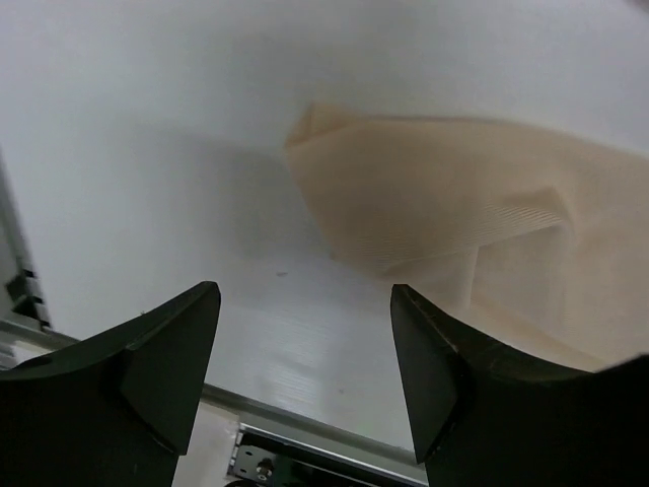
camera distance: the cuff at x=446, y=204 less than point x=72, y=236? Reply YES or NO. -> YES
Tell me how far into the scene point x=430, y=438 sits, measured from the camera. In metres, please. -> 0.099 metres
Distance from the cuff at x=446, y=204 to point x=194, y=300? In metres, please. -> 0.106 metres
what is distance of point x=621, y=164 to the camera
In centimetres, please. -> 14.0 centimetres
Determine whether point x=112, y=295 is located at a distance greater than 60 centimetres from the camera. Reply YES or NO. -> NO
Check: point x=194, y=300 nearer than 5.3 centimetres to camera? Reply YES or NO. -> NO
